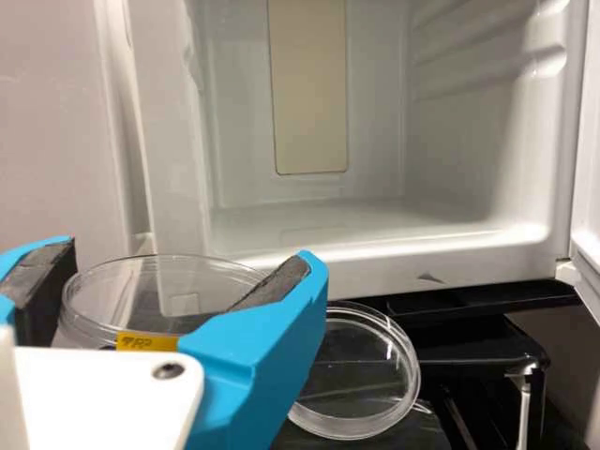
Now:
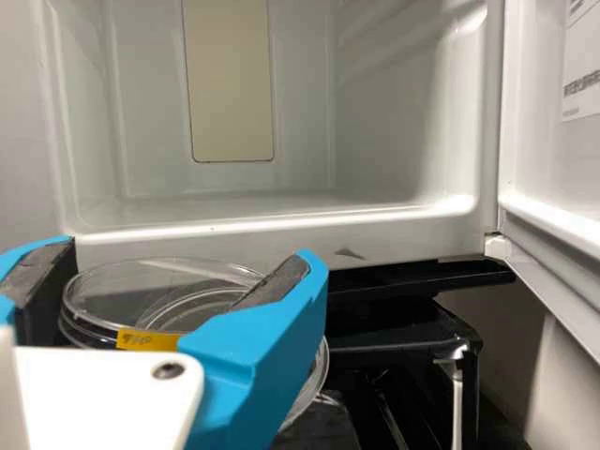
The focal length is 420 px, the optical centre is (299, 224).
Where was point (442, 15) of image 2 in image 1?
[522, 55]
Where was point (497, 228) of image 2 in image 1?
[568, 255]
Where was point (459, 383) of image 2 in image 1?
[527, 395]
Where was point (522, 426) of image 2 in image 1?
[584, 432]
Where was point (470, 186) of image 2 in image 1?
[543, 217]
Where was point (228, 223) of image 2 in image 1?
[327, 250]
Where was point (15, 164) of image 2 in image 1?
[170, 207]
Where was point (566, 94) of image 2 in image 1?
out of view
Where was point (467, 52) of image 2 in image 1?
[545, 94]
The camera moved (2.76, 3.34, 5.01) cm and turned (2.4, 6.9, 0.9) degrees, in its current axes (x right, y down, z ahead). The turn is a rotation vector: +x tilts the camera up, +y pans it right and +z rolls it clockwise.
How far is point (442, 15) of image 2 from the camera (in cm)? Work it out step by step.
Match in image 1: (522, 55)
Lens distortion: small
With the camera's turn undone = (522, 55) rotated by (-2.4, -6.9, -0.9) degrees = (456, 81)
Parallax in y = 81 − 15 = 66 px
Pixels from centre = 81 − 224 = -143 px
Depth = (focal length × move down − pixels from centre × move ahead) ÷ parallax = (420 × 3.34 − (-143) × 5.01) ÷ 66 = (1402.8 − (-716.43)) ÷ 66 = 2119.23 ÷ 66 = 32.1 cm
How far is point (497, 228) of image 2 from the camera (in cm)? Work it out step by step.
Match in image 1: (568, 255)
Lens distortion: small
With the camera's turn undone = (568, 255) rotated by (-2.4, -6.9, -0.9) degrees = (503, 267)
Parallax in y = 267 − 228 = 39 px
Pixels from centre = 267 − 224 = 43 px
Depth = (focal length × move down − pixels from centre × move ahead) ÷ parallax = (420 × 3.34 − 43 × 5.01) ÷ 39 = (1402.8 − 215.43) ÷ 39 = 1187.37 ÷ 39 = 30.4 cm
